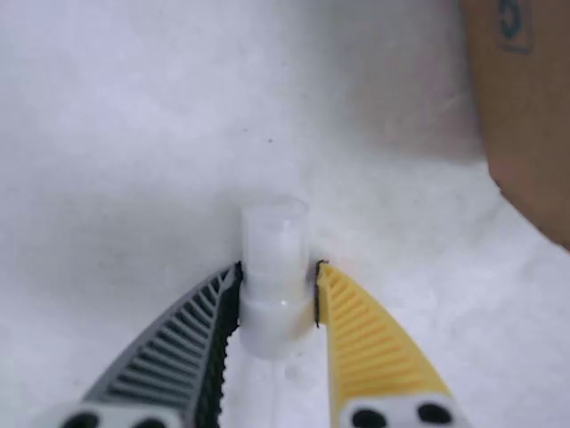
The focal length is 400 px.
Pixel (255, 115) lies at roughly 0.103 meters from the camera.
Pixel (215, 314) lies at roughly 0.102 meters from the camera.
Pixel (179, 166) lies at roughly 0.108 meters from the camera.
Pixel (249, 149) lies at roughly 0.107 meters from the camera.
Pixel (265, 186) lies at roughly 0.112 meters from the camera.
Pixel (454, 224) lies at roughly 0.118 meters from the camera.
